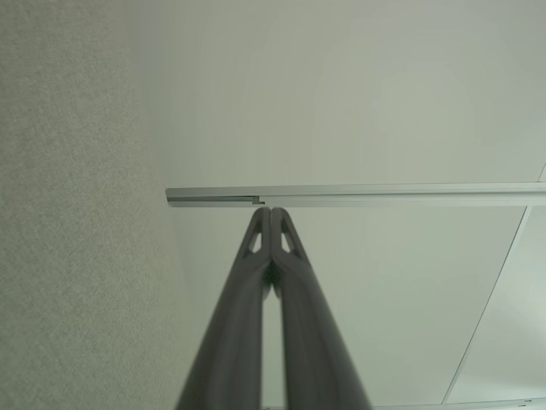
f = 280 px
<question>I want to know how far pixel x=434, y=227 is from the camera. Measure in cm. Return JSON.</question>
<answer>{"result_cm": 78.6}</answer>
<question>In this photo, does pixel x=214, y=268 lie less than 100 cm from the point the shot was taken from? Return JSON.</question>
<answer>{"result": true}</answer>
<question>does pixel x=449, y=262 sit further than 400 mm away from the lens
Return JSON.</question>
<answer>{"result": true}</answer>
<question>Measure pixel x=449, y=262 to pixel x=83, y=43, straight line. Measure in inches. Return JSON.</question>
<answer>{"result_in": 38.1}</answer>
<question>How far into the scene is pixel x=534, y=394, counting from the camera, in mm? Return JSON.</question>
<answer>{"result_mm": 1068}</answer>
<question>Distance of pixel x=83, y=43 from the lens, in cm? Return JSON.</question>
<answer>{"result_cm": 21.5}</answer>
